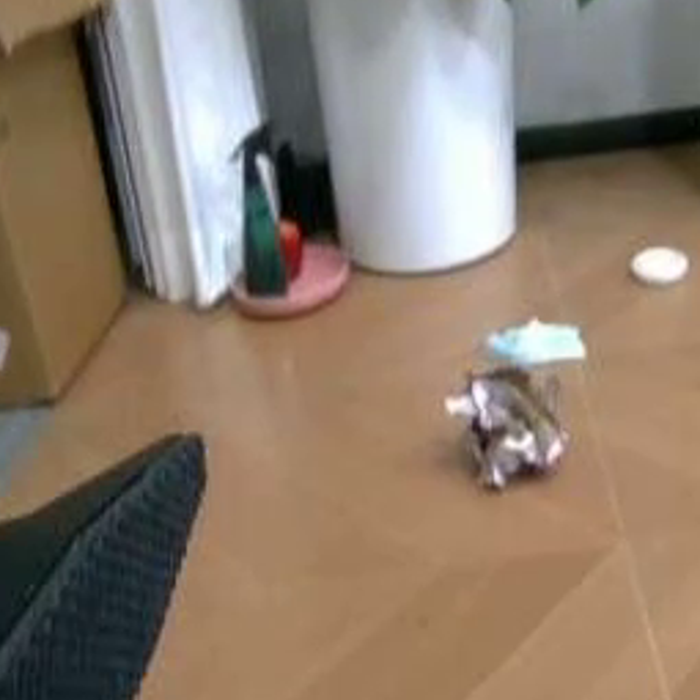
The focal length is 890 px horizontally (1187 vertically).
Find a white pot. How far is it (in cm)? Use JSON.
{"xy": [413, 39], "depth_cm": 147.5}
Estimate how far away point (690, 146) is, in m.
2.060
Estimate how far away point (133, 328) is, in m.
1.554
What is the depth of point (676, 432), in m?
1.151
